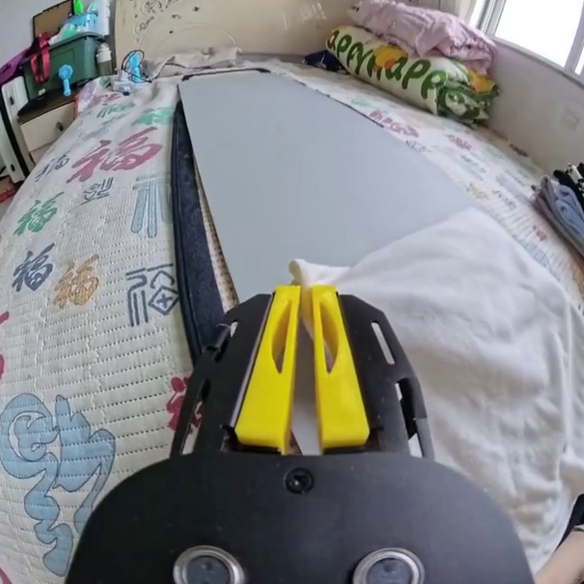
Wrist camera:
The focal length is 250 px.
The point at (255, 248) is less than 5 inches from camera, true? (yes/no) no
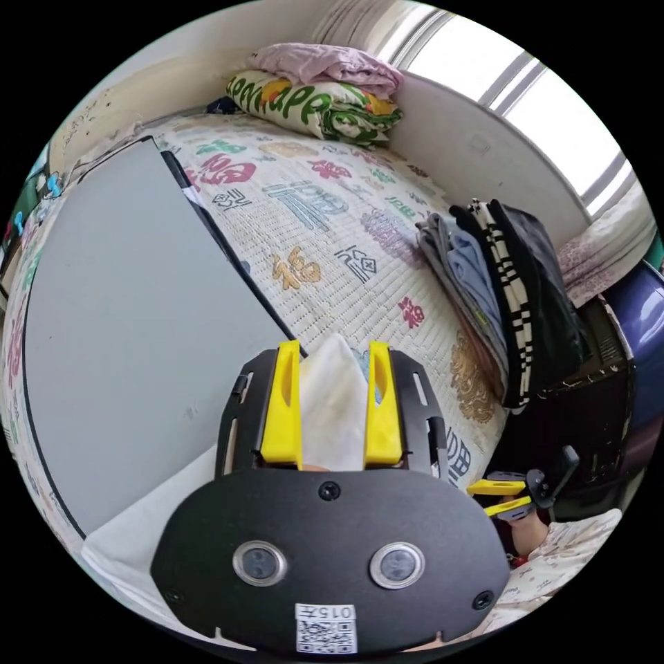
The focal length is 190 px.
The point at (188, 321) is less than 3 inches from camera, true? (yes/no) no
